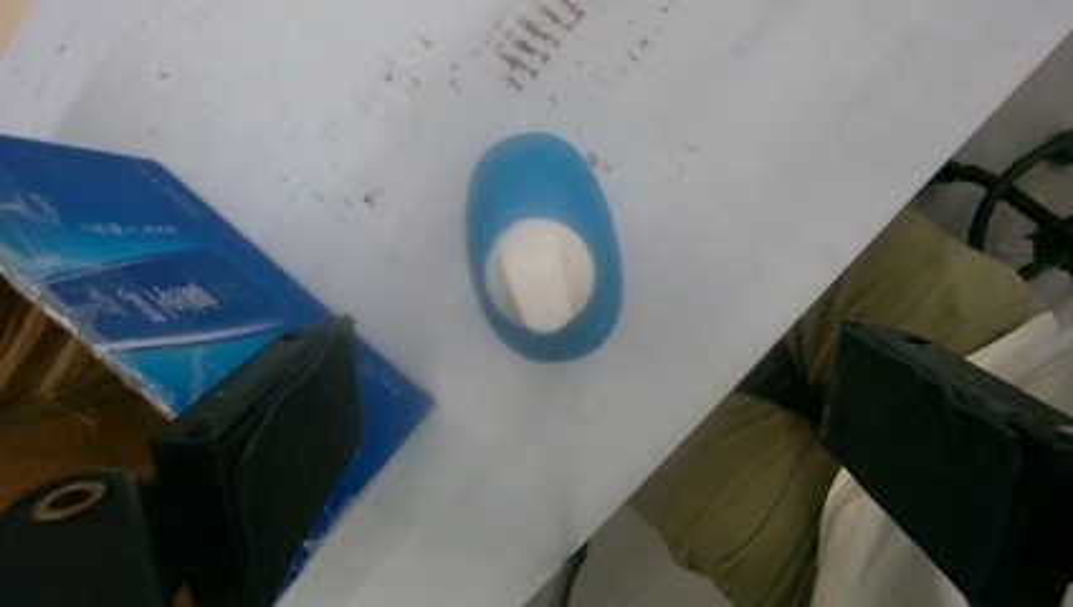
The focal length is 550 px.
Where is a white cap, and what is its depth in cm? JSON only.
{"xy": [537, 269], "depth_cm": 15.6}
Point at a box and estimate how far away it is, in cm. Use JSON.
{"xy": [127, 264], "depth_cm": 25.0}
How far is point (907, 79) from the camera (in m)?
0.323
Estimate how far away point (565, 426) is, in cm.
36.5
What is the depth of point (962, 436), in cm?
6.8
